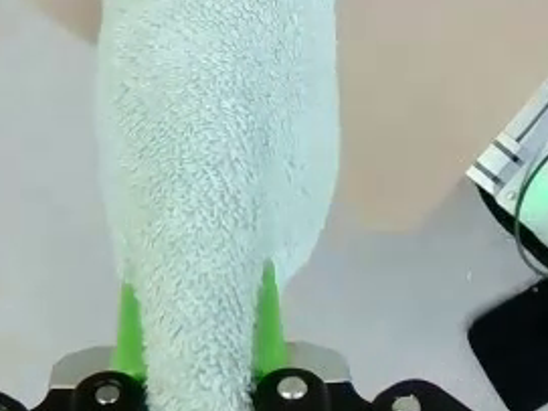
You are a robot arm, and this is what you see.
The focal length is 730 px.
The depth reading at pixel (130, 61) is 144 mm.
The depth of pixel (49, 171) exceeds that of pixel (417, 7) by 999 mm.
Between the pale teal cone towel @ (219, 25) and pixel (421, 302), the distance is 1623 mm.
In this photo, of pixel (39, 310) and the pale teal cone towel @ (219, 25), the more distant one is pixel (39, 310).
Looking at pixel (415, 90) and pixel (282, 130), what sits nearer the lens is pixel (282, 130).
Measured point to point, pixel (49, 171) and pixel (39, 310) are 380 mm apart.
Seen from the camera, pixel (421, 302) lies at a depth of 1702 mm.
